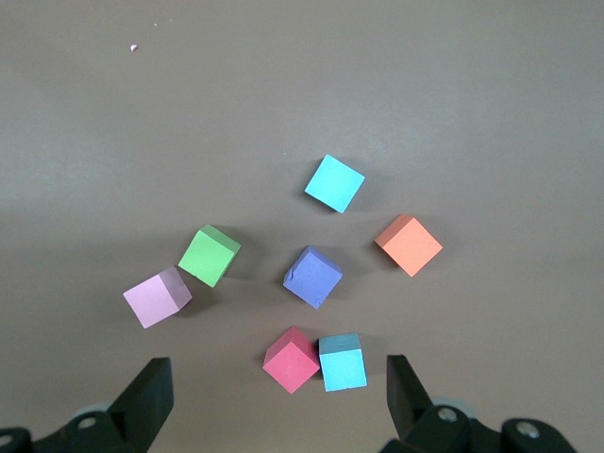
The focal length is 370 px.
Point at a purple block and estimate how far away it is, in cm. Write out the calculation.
Position in the image: (313, 276)
Endpoints: (298, 296), (326, 258)
Apparent span = sqrt((326 - 298)^2 + (296 - 258)^2) = 47 px
Real span: about 6.6 cm
Depth = focal length * real span / apparent span = 370 * 6.6 / 47 = 52.0 cm
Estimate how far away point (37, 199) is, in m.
0.558
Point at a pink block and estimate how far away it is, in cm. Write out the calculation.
Position in the image: (162, 294)
Endpoints: (134, 311), (183, 283)
Apparent span = sqrt((183 - 134)^2 + (311 - 283)^2) = 56 px
Real span: about 7.7 cm
Depth = focal length * real span / apparent span = 370 * 7.7 / 56 = 50.9 cm
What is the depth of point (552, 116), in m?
0.531
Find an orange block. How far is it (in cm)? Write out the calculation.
Position in the image: (406, 240)
Endpoints: (393, 259), (424, 228)
Apparent span = sqrt((424 - 393)^2 + (259 - 228)^2) = 44 px
Real span: about 5.9 cm
Depth = focal length * real span / apparent span = 370 * 5.9 / 44 = 49.6 cm
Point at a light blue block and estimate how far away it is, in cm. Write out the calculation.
Position in the image: (334, 184)
Endpoints: (315, 172), (353, 195)
Apparent span = sqrt((353 - 315)^2 + (195 - 172)^2) = 44 px
Real span: about 5.9 cm
Depth = focal length * real span / apparent span = 370 * 5.9 / 44 = 49.6 cm
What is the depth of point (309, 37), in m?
0.522
